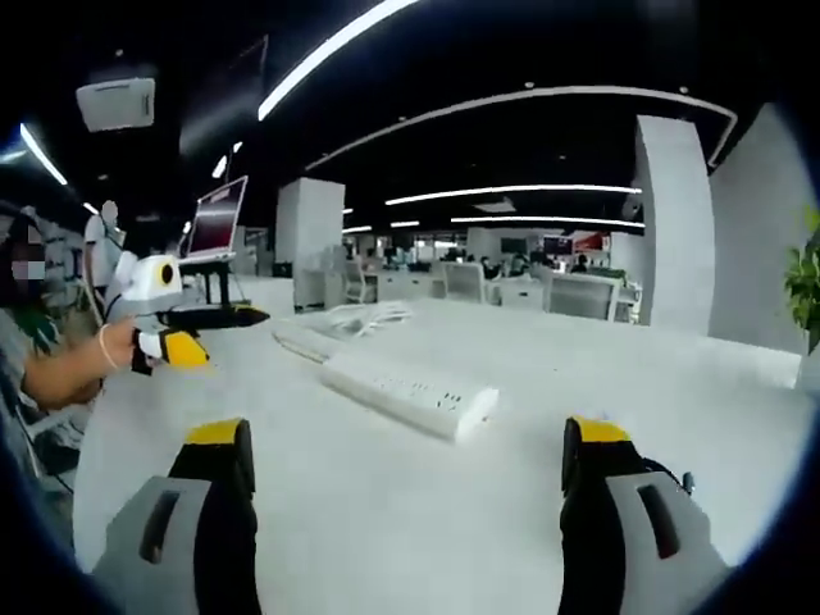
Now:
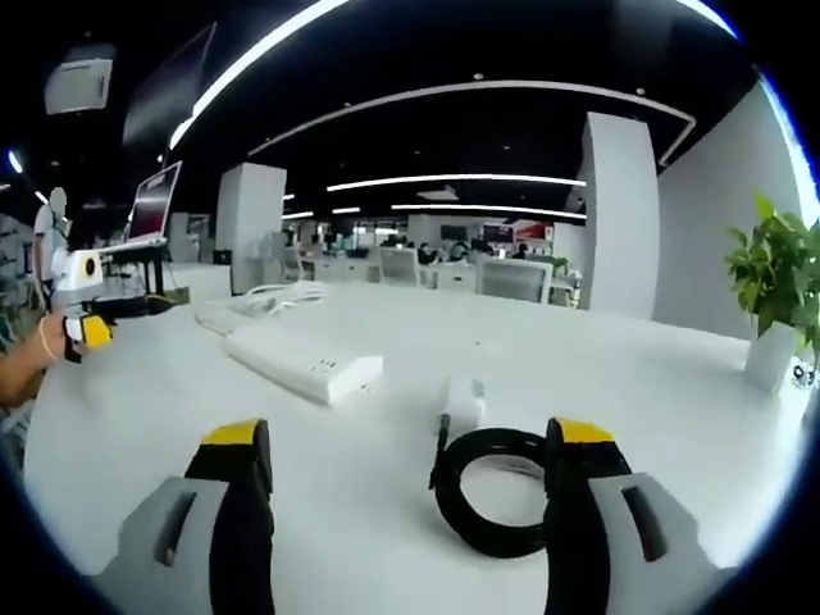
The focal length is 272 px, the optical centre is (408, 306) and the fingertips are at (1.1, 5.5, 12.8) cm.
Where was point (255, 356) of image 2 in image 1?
[367, 389]
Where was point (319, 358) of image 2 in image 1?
[442, 392]
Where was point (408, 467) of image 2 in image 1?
[541, 499]
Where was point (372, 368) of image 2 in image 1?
[491, 400]
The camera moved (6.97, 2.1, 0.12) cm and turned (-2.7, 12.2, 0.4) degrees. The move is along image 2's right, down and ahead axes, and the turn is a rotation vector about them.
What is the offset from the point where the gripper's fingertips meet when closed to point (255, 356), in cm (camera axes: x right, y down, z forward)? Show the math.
Match in image 1: (367, 389)
Lens distortion: too large to triangulate
Estimated depth ≈ 27.8 cm
Right of the camera ≈ -17.9 cm
Down from the camera ≈ 5.9 cm
From the fingertips = (right, down, depth) - fingertips = (-17.9, 5.9, 27.8) - (1.1, 5.5, 12.8) = (-19.0, 0.4, 15.0) cm
Between the fingers? no
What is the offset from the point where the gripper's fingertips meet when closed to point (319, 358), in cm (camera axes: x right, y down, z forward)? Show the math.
Match in image 1: (442, 392)
Lens distortion: too large to triangulate
Estimated depth ≈ 27.0 cm
Right of the camera ≈ -9.3 cm
Down from the camera ≈ 5.4 cm
From the fingertips = (right, down, depth) - fingertips = (-9.3, 5.4, 27.0) - (1.1, 5.5, 12.8) = (-10.4, -0.1, 14.2) cm
Between the fingers? no
